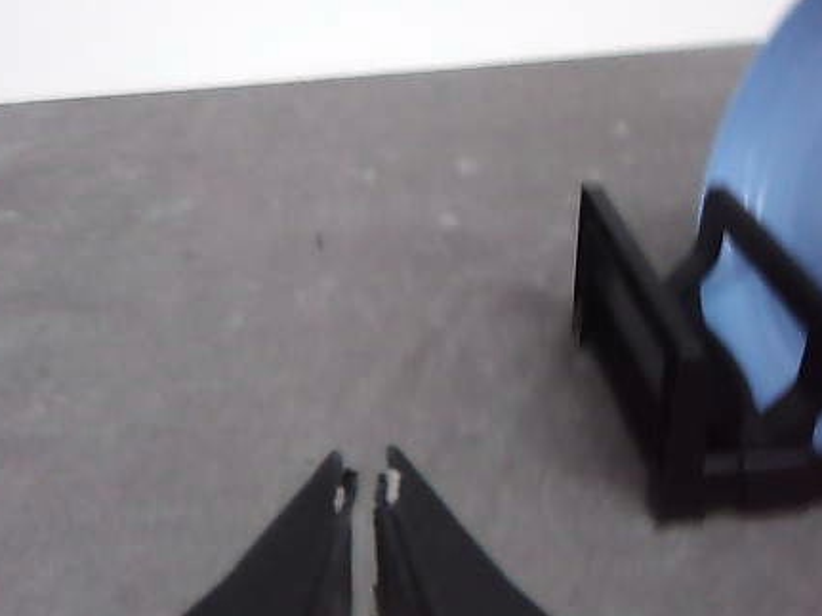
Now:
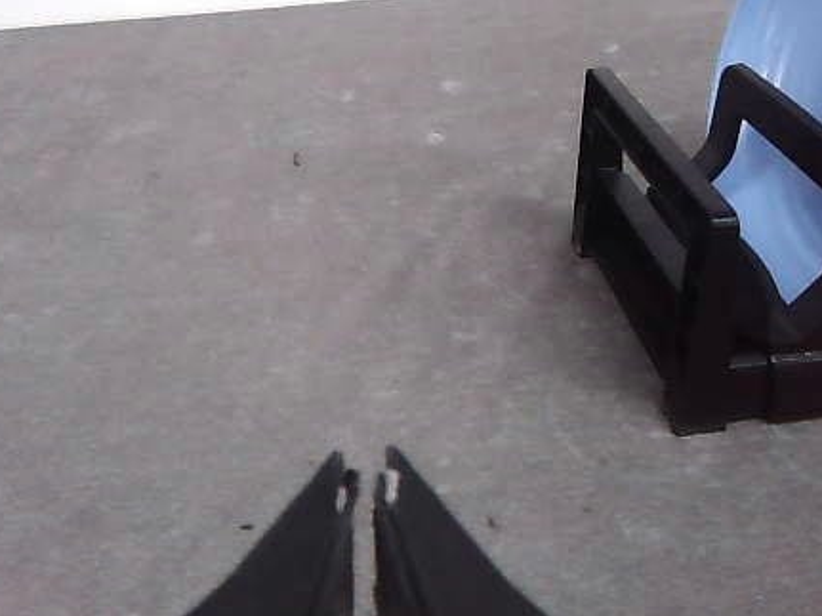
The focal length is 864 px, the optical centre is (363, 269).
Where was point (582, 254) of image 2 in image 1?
[580, 345]
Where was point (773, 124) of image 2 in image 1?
[750, 241]
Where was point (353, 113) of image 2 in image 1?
[374, 193]
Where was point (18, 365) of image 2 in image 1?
[67, 446]
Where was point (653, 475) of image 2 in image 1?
[634, 568]
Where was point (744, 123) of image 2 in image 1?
[727, 232]
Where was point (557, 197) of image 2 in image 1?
[559, 286]
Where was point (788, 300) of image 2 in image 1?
[759, 409]
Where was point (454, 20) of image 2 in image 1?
[472, 95]
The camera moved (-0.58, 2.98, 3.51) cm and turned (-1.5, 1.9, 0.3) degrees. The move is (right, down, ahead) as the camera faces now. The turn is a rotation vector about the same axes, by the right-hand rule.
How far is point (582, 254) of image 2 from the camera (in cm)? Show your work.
In image 1: (580, 345)
Lens distortion: small
Without the rotation = (580, 345) rotated by (1.5, -1.9, -0.3) degrees = (550, 321)
Disparity in y = 321 - 254 = 67 px
Pixels from centre = 321 - 269 = 52 px
Depth = (focal length * move down - pixels from centre * move ahead) / disparity = (864 * 2.98 - 52 * 3.51) / 67 = (2574.72 - 182.52) / 67 = 2392.2 / 67 = 35.7 cm
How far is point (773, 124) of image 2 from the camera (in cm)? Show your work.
In image 1: (750, 241)
Lens distortion: small
Without the rotation = (750, 241) rotated by (1.5, -1.9, -0.3) degrees = (716, 217)
Disparity in y = 217 - 124 = 93 px
Pixels from centre = 217 - 269 = -52 px
Depth = (focal length * move down - pixels from centre * move ahead) / disparity = (864 * 2.98 - (-52) * 3.51) / 93 = (2574.72 - (-182.52)) / 93 = 2757.24 / 93 = 29.6 cm
